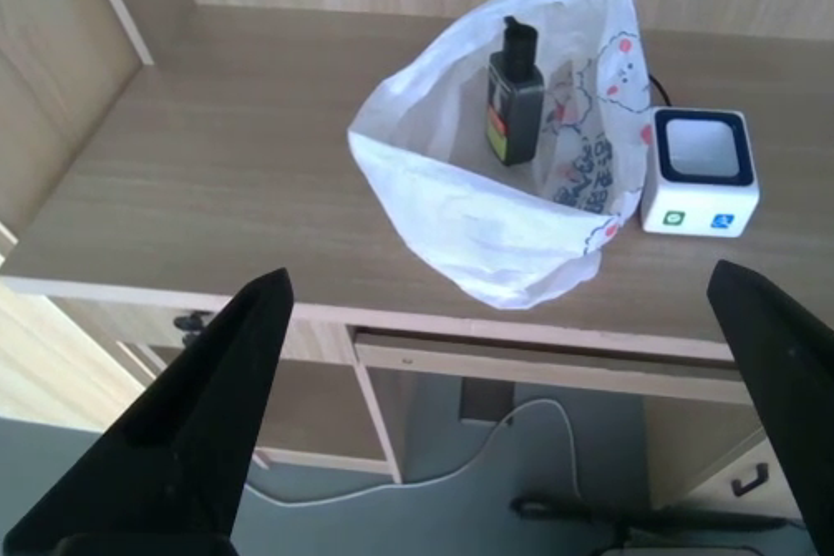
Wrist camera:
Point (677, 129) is 6.4 cm above the table.
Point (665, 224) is 1.6 cm above the table.
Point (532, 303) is 2.1 cm above the table.
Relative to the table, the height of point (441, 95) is 6.0 cm.
